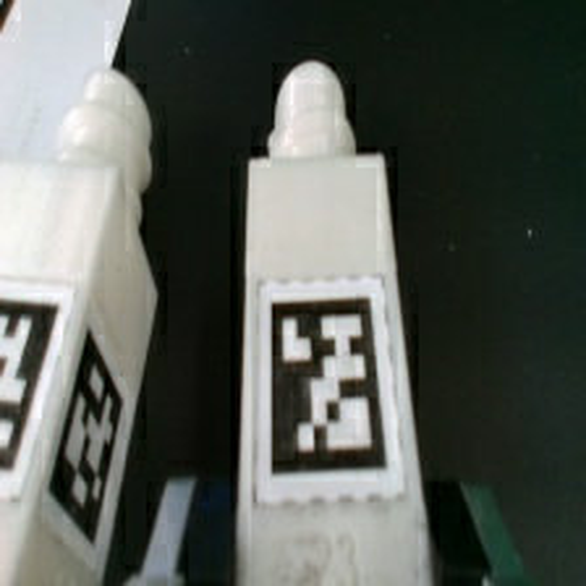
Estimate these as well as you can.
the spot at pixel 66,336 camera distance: 0.083 m.
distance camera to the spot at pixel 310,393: 0.070 m.
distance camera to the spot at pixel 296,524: 0.063 m.
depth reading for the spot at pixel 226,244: 0.126 m.
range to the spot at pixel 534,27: 0.155 m.
